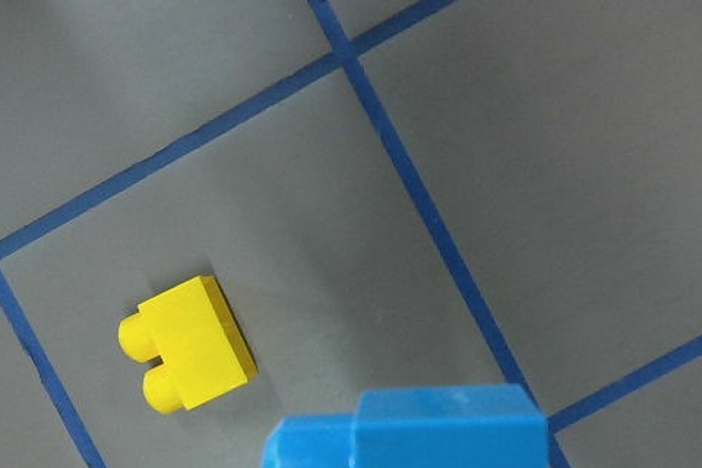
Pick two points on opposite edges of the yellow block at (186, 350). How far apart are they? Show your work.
Actual span ≈ 6.3 cm
Endpoints: (160, 294), (210, 400)
Apparent span = √((210 − 160)² + (400 − 294)²) = 117 px
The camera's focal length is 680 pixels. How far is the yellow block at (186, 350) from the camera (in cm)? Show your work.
Distance from the camera = focal length × actual span / apparent span = 680 × 6.3 / 117 = 36.6 cm
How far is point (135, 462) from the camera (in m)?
0.399
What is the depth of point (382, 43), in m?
0.384
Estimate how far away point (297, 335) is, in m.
0.393
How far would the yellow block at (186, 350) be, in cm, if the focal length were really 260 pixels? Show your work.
Distance from the camera = focal length × actual span / apparent span = 260 × 6.3 / 117 = 14.0 cm
